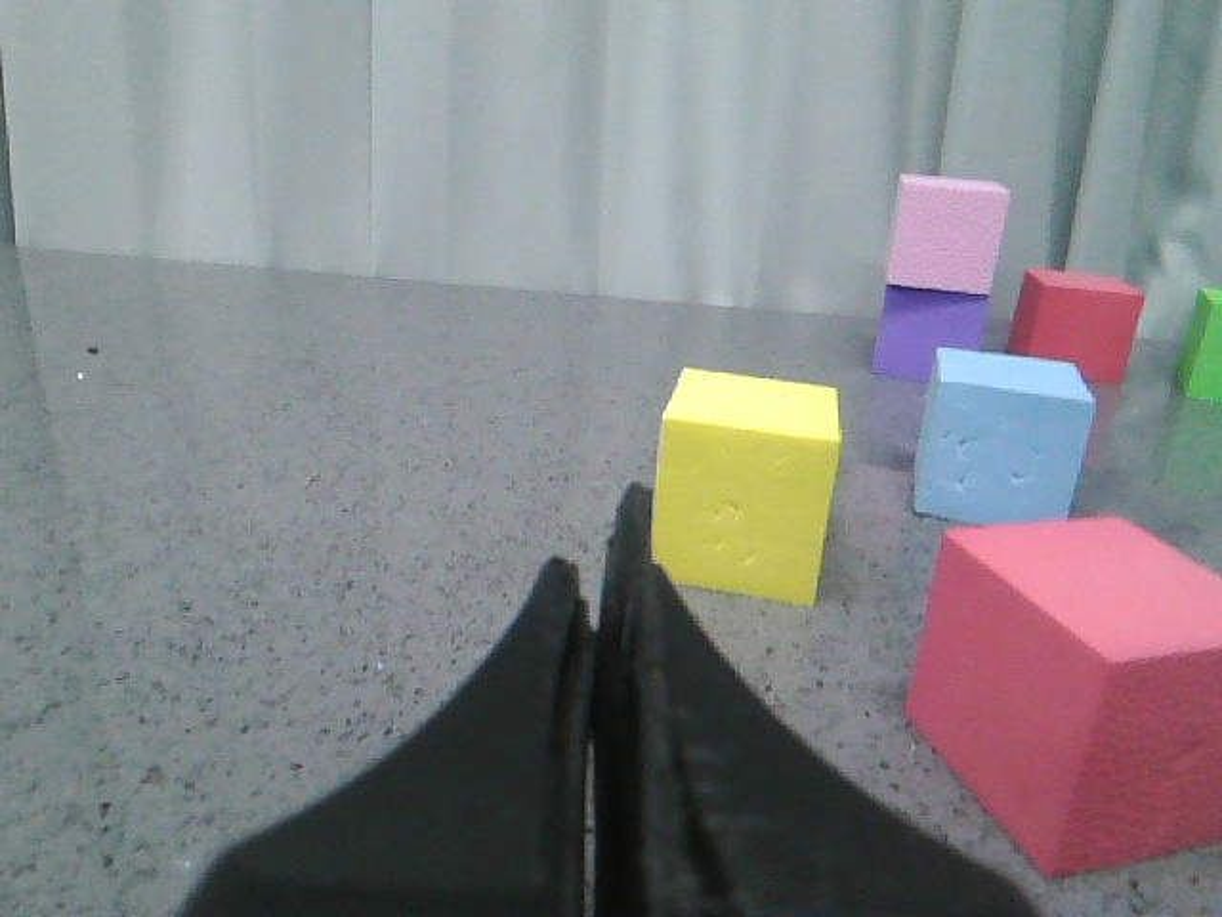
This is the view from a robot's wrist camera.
**Question:** How far is the yellow cube @ 749,449 located from the bottom block @ 923,319? No need to be exact.
**Answer:** 316 millimeters.

**Question:** Quick one: is the top block @ 948,230 under 50 millimeters wide?
**Answer:** No.

**Question:** How wide should I open the fingers to get around the yellow cube @ 749,449? No need to be exact.
**Answer:** 59 millimeters.

**Question:** Estimate depth: the top block @ 948,230. No need to be exact.
**Answer:** 559 millimeters.

**Question:** Do you think the yellow cube @ 749,449 or the bottom block @ 923,319 is closer to the camera?
**Answer:** The yellow cube.

